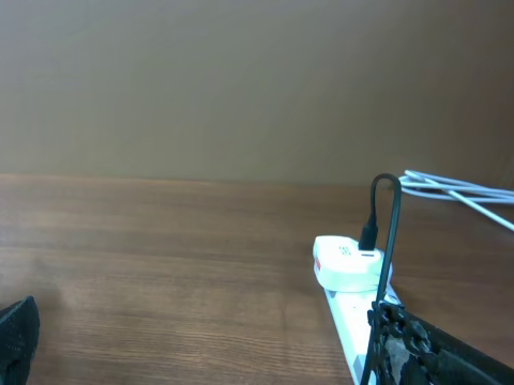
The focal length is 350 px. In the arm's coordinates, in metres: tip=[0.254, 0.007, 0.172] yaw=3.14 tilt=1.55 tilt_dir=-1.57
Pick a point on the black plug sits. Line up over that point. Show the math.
Black plug sits: pixel (371, 231)
Going straight down, the gripper lands: below the image
Offset right in the image ≈ 0.166 m
Offset up in the image ≈ 0.225 m
Image right, in the arm's axes = (cos(yaw), sin(yaw)) = (cos(3.14), sin(3.14)) = (-1.000, 0.002)
Image up, in the arm's axes = (-sin(yaw), cos(yaw)) = (-0.002, -1.000)
Move = offset right × image right + offset up × image up = 0.166 × (-1.000, 0.002) + 0.225 × (-0.002, -1.000) = (-0.166, -0.225) m
Goal = tip + move = (0.254, 0.007) + (-0.166, -0.225) = (0.088, -0.218) m
Distance to move = √((-0.166)² + (-0.225)²) = 0.280 m
Lined up before the move (within 0.02 m)? 0.280 ≥ 0.02, so no
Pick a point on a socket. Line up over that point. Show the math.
Socket: pixel (350, 266)
Going straight down, the gripper lands: below the image
Offset right in the image ≈ 0.142 m
Offset up in the image ≈ 0.202 m
Image right, in the arm's axes = (cos(yaw), sin(yaw)) = (cos(3.14), sin(3.14)) = (-1.000, 0.002)
Image up, in the arm's axes = (-sin(yaw), cos(yaw)) = (-0.002, -1.000)
Move = offset right × image right + offset up × image up = 0.142 × (-1.000, 0.002) + 0.202 × (-0.002, -1.000) = (-0.142, -0.202) m
Goal = tip + move = (0.254, 0.007) + (-0.142, -0.202) = (0.112, -0.195) m
Distance to move = √((-0.142)² + (-0.202)²) = 0.247 m
Lined up before the move (within 0.02 m)? 0.247 ≥ 0.02, so no
